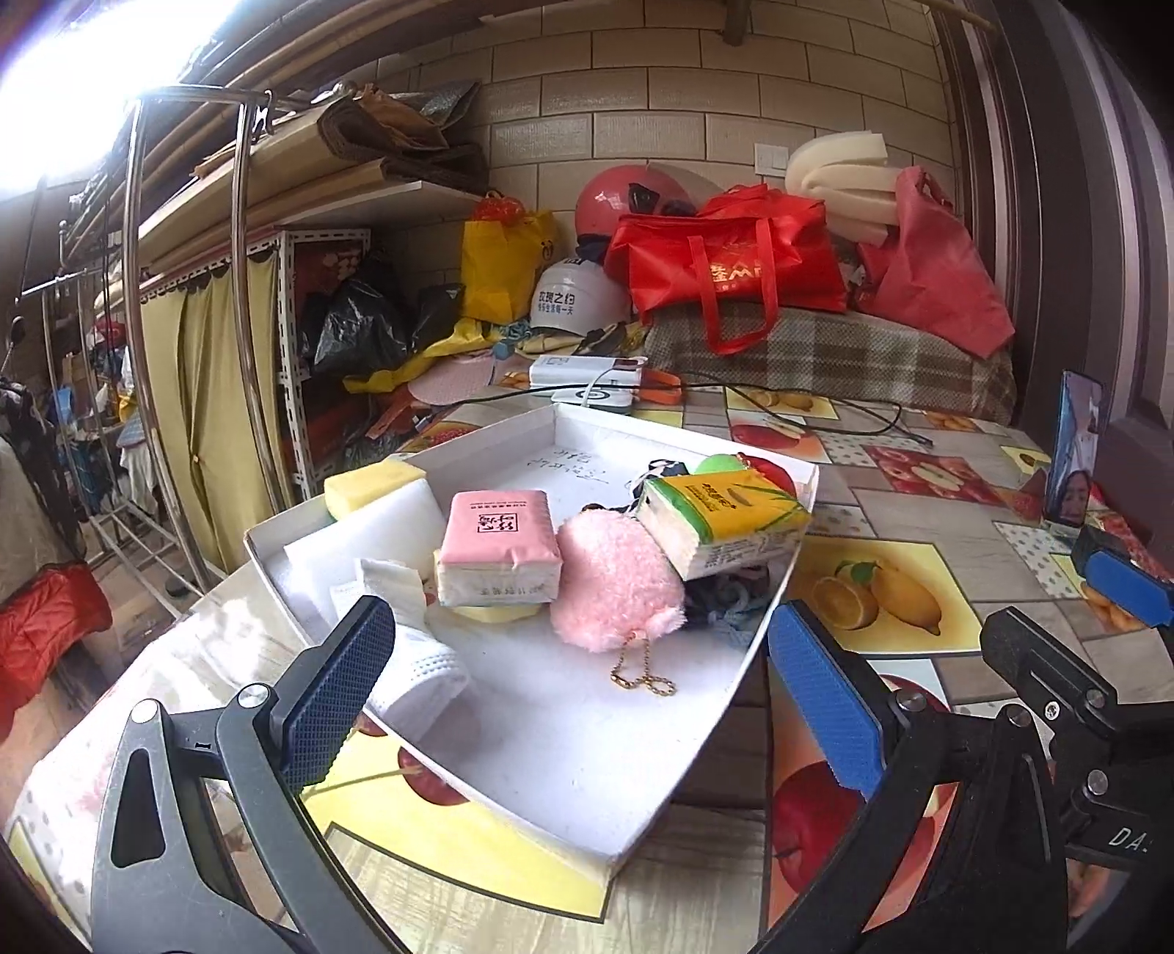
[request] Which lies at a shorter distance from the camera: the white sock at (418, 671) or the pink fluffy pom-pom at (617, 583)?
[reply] white sock
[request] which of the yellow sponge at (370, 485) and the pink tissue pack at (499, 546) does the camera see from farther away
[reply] yellow sponge
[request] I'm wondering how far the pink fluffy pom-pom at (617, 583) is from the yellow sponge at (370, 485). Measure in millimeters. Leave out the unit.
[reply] 153
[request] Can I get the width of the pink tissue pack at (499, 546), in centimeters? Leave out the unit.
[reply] 4.9
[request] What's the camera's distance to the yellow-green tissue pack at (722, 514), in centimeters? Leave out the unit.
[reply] 19.1
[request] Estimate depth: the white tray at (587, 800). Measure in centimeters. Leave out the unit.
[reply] 13.3
